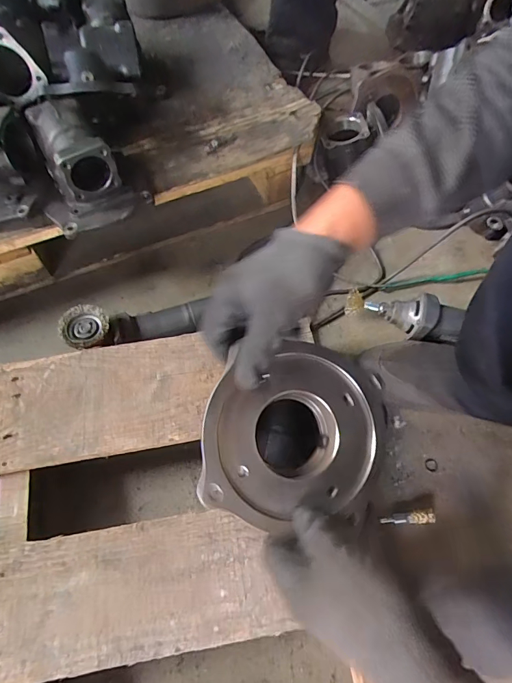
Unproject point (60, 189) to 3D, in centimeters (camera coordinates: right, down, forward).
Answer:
(-27.9, -21.6, 57.6)

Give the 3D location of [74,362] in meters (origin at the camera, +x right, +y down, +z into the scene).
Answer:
(-0.230, 0.027, 0.511)

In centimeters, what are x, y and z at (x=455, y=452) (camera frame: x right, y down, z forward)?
(28.6, 15.9, 58.1)

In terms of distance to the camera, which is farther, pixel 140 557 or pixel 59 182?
pixel 59 182

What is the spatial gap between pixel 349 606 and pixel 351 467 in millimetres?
116

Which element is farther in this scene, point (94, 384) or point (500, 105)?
point (94, 384)

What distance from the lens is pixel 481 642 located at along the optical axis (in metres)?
0.430

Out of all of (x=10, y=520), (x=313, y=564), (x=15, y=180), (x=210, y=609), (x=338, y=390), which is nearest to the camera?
(x=313, y=564)

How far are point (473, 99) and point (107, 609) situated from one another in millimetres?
541

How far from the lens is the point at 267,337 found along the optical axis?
0.315 meters

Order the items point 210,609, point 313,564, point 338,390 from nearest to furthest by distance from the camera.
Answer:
point 313,564, point 338,390, point 210,609

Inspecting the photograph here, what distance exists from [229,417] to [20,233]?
0.455 metres

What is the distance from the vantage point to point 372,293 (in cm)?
70.4

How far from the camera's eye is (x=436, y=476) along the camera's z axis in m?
0.562

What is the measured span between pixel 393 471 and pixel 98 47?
75.2cm

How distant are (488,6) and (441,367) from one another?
0.772m

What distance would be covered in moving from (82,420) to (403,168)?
16.77 inches

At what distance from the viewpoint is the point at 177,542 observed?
426 millimetres

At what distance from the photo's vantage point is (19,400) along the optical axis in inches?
19.22

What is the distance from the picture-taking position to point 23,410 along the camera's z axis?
19.02 inches

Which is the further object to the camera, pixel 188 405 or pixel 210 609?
pixel 188 405

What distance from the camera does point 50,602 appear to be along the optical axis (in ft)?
1.311

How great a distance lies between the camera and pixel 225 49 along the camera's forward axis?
79.0 centimetres
